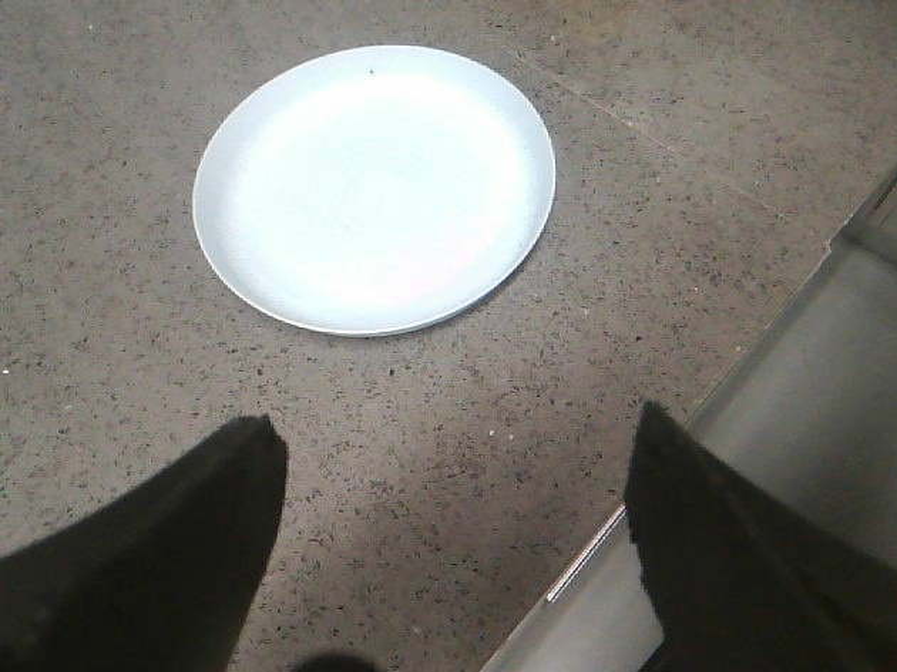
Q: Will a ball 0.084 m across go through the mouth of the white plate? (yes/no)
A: Yes
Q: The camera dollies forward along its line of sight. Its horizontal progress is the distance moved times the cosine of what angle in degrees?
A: About 63°
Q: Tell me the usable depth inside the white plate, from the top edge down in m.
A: About 0.017 m
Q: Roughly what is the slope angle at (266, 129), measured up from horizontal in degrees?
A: About 32°
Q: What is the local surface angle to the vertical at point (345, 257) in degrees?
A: About 89°
